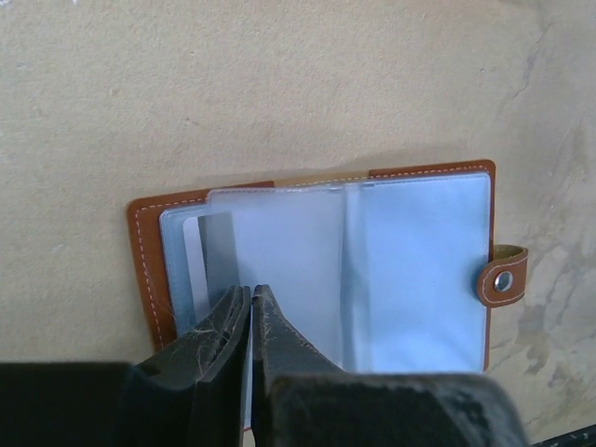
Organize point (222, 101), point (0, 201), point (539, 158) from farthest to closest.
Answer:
point (539, 158)
point (222, 101)
point (0, 201)

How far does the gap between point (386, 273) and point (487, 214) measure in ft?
0.19

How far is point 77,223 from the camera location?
0.13 meters

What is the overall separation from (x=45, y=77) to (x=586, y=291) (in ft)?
1.06

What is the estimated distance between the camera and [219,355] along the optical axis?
0.08m

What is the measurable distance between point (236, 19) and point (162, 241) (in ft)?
0.28

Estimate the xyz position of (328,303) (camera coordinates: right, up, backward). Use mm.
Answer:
(12, -34, -170)

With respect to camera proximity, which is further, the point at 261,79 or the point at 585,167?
the point at 585,167

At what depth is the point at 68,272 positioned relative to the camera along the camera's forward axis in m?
0.13

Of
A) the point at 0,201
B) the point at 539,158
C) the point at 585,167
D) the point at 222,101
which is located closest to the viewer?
the point at 0,201

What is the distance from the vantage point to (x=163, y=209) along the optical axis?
13.8cm

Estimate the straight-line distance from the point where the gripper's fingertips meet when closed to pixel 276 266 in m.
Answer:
0.02

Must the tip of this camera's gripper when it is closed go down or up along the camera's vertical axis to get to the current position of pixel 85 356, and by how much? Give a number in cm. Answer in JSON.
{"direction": "down", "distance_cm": 2.1}

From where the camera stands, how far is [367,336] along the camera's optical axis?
182mm

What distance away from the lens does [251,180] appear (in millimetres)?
159

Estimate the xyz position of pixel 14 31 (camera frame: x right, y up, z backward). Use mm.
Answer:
(-88, 59, -117)

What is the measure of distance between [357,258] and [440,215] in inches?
1.75

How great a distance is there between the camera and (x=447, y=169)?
19.6cm

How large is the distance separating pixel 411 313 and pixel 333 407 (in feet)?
0.55

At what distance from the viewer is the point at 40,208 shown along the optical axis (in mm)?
126

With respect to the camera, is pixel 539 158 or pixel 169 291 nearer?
pixel 169 291

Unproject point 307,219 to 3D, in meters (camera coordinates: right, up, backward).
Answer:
(0.004, 0.002, -0.160)

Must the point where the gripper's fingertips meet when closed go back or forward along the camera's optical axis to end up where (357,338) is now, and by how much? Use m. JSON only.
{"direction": "forward", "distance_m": 0.032}

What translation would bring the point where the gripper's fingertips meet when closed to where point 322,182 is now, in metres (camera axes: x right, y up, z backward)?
(0.028, 0.044, -0.026)

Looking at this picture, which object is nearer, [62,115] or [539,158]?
[62,115]

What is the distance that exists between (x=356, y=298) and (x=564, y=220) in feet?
0.53

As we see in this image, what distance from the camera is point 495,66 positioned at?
21.1 cm
